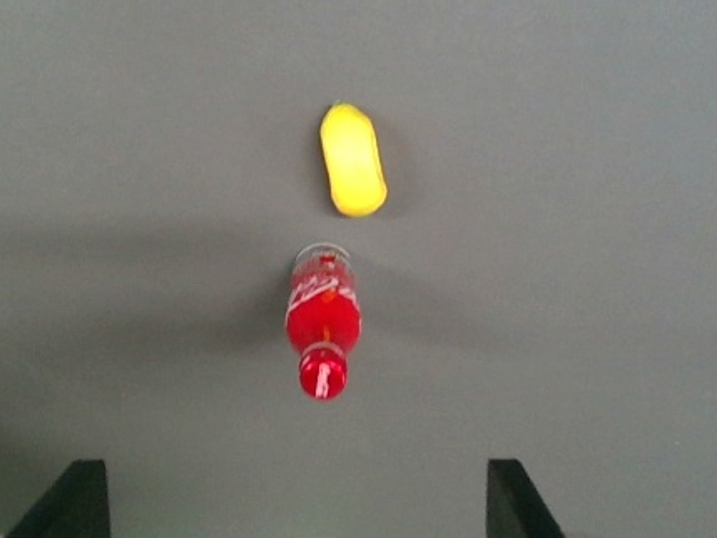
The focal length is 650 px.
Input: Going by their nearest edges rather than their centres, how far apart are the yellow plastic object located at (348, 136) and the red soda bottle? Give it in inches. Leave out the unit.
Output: 1.3
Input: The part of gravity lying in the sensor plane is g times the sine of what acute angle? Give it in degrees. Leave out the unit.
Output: 19
